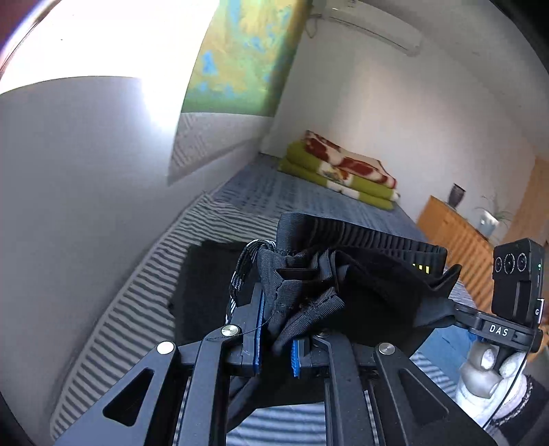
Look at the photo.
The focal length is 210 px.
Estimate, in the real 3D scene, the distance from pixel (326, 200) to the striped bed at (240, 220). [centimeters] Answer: 68.5 centimeters
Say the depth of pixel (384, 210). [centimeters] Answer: The camera is 152.4 centimeters from pixel (384, 210).
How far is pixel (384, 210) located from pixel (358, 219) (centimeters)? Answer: 50.8 centimeters or so.
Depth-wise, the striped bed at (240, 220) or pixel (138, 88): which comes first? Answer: Going with pixel (138, 88).
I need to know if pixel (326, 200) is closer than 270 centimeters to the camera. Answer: Yep.
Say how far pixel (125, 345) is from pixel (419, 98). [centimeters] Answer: They're about 249.8 centimeters apart.
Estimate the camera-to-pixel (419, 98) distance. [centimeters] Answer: Its depth is about 134.3 centimeters.
